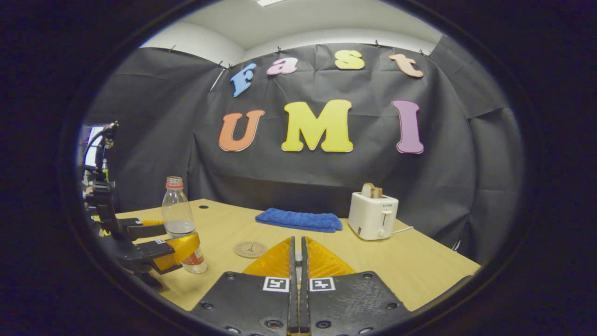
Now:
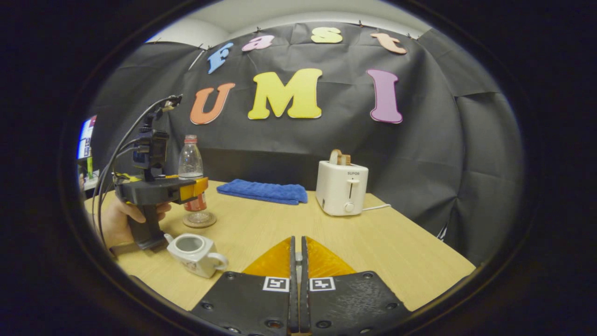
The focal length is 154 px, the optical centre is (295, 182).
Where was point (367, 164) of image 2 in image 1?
[394, 193]
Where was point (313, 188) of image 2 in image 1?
[345, 216]
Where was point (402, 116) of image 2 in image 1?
[423, 146]
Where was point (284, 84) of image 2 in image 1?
[316, 116]
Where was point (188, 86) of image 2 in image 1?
[213, 108]
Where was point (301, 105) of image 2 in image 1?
[333, 139]
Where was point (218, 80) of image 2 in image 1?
[246, 105]
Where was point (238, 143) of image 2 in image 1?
[272, 173]
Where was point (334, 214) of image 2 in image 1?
[368, 239]
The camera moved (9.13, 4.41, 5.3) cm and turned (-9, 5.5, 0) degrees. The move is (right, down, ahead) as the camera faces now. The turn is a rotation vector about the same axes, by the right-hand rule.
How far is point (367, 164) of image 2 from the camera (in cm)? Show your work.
In image 1: (394, 193)
Lens distortion: too large to triangulate
Depth ≈ 61.5 cm
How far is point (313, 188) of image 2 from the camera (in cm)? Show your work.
In image 1: (345, 216)
Lens distortion: too large to triangulate
Depth ≈ 71.5 cm
